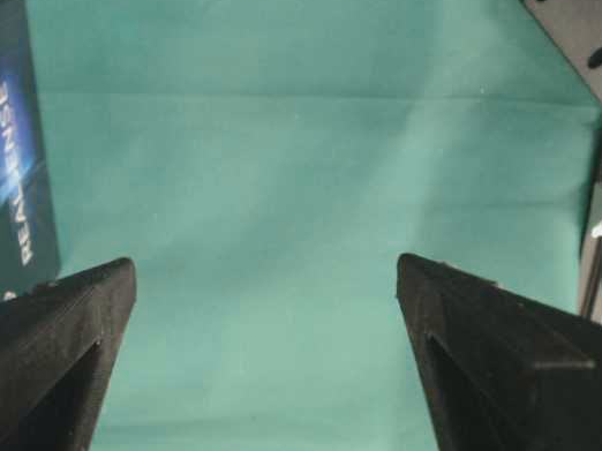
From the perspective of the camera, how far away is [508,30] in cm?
35.4

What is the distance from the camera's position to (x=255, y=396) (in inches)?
17.05

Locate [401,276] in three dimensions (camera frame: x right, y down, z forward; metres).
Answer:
(0.021, 0.011, 0.159)

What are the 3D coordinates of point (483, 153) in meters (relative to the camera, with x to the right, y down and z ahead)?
(0.091, -0.035, 0.378)

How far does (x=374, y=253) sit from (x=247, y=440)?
142 millimetres

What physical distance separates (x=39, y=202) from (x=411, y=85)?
0.188m

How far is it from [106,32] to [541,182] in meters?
0.225

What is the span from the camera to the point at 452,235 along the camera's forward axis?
0.396 meters

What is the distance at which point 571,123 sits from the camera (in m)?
0.373

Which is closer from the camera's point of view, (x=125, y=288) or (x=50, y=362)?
(x=50, y=362)

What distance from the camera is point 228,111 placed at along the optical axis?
1.195 ft

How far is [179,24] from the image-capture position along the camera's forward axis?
34.7 centimetres

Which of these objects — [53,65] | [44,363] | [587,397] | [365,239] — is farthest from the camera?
[365,239]

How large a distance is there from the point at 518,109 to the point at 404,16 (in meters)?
0.073

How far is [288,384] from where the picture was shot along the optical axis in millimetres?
430

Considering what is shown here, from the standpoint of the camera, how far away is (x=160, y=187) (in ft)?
1.243

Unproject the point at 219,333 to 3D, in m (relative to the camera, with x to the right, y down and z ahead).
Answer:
(-0.045, 0.060, 0.415)

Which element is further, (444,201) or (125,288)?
(444,201)

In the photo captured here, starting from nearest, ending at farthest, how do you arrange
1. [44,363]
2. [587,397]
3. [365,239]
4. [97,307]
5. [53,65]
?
1. [587,397]
2. [44,363]
3. [97,307]
4. [53,65]
5. [365,239]

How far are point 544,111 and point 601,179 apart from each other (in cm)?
4.6

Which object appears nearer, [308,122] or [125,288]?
[125,288]

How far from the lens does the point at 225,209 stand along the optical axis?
15.17 inches

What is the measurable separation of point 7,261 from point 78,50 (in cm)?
10.5
